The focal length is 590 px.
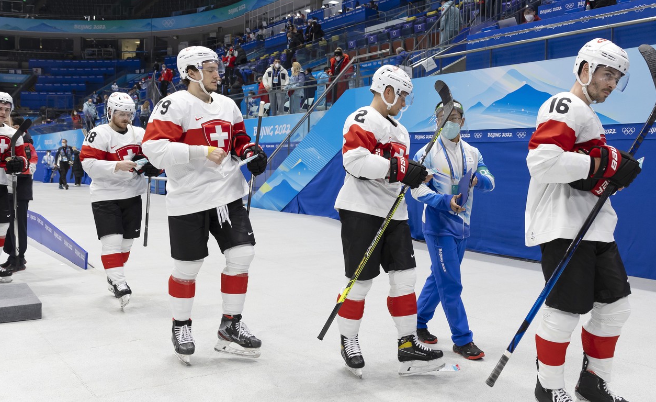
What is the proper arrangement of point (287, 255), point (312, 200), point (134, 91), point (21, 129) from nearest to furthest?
point (21, 129)
point (287, 255)
point (312, 200)
point (134, 91)

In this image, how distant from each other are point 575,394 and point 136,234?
144 inches

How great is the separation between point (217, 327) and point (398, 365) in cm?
144

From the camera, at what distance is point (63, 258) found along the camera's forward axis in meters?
7.06

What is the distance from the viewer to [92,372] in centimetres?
330

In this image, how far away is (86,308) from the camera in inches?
190

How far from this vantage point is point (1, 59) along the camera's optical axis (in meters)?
35.3

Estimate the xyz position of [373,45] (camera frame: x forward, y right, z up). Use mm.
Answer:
(13867, 1059, 3627)

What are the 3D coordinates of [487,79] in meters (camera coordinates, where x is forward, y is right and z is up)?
(7.52, 2.03, 1.53)

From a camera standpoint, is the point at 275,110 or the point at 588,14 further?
the point at 275,110

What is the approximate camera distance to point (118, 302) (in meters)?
5.01

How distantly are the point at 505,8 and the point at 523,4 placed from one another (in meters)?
0.32

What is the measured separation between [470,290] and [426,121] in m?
3.39

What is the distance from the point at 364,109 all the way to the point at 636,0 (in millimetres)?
5919

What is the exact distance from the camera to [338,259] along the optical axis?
7.19m

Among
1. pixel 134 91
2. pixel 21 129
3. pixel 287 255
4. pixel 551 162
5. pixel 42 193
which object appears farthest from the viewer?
pixel 134 91

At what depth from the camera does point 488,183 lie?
3.87 m

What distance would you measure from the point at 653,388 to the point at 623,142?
11.8ft

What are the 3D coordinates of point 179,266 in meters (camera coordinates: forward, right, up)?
(3.54, -0.88, -0.39)

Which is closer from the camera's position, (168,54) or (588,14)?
(588,14)

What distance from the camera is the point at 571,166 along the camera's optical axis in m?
2.49

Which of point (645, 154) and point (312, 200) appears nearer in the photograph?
point (645, 154)

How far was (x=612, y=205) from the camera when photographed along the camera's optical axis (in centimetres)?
638
